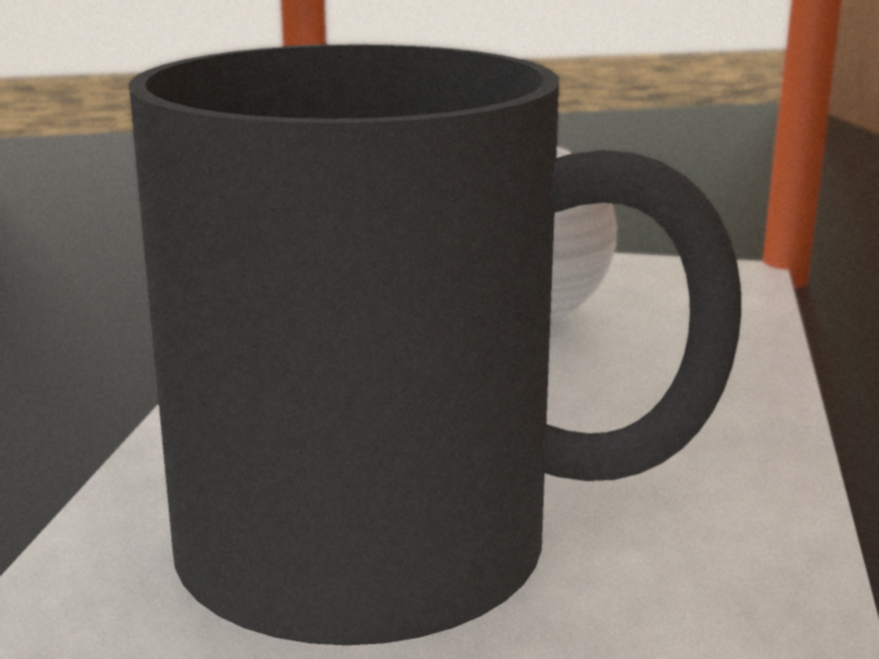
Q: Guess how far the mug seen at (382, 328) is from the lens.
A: 20.7 centimeters
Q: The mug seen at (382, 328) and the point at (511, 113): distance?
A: 4.2 centimeters
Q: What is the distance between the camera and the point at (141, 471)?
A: 29.4 centimeters
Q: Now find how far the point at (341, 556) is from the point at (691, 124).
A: 51.1 centimeters
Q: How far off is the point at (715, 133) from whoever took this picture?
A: 66.2 centimeters
